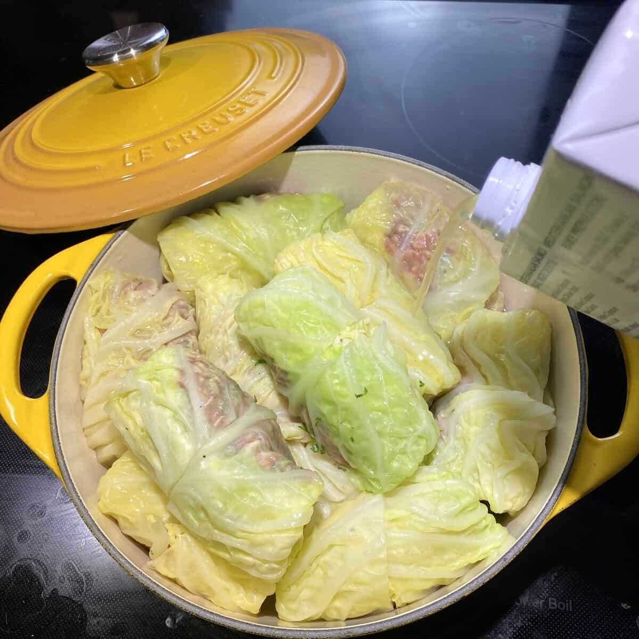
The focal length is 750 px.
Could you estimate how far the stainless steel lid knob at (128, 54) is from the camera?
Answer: 44.0 centimeters from the camera.
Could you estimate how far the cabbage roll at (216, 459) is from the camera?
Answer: 38.2 centimeters from the camera.
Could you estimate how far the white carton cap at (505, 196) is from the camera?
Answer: 30.7 centimeters from the camera.
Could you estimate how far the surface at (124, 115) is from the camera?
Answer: 44.6 centimeters from the camera.
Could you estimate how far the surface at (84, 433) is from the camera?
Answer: 44.7 centimeters from the camera.
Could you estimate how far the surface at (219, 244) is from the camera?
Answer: 49.5 centimeters from the camera.
